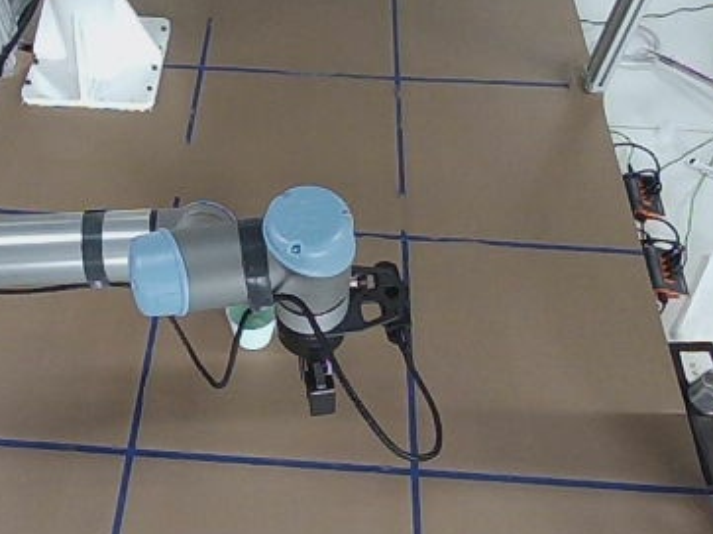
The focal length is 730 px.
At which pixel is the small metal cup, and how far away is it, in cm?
(710, 389), 108.8 cm
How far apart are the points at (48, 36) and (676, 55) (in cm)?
140.0
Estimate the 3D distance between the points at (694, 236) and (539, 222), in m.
0.35
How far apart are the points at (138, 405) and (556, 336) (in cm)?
64.9
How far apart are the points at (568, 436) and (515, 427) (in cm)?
7.4
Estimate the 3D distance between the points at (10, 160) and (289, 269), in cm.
90.3
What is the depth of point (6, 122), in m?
1.39
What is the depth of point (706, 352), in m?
1.15
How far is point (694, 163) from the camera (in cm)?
146.5
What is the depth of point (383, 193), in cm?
129.8
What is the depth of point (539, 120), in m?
1.40
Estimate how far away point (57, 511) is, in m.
0.98
